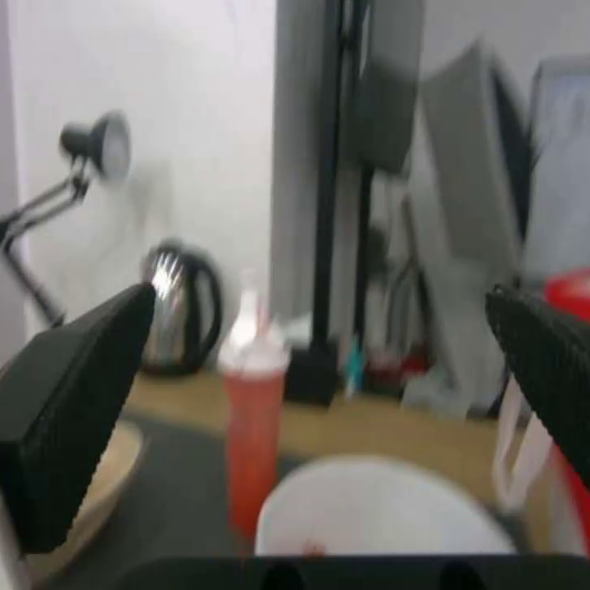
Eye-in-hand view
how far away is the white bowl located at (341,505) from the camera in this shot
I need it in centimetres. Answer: About 46.6cm.
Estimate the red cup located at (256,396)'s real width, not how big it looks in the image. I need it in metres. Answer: The red cup located at (256,396): about 0.063m.
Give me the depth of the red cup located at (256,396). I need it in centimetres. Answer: Estimated at 46.4cm.
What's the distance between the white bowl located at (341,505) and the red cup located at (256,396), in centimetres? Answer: That's roughly 13.9cm.
